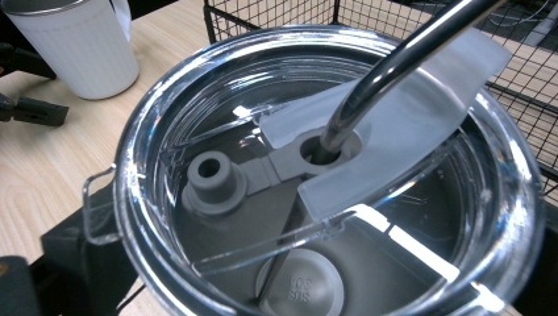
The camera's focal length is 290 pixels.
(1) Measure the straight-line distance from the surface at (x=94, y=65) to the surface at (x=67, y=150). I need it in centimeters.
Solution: 9 centimeters.
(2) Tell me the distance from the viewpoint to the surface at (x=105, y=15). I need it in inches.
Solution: 11 inches.
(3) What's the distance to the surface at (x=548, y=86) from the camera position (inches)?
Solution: 12 inches.
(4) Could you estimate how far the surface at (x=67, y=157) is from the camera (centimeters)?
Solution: 28 centimeters.
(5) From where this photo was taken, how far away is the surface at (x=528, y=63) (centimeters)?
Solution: 34 centimeters.
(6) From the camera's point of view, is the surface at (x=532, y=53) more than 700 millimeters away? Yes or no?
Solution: No.
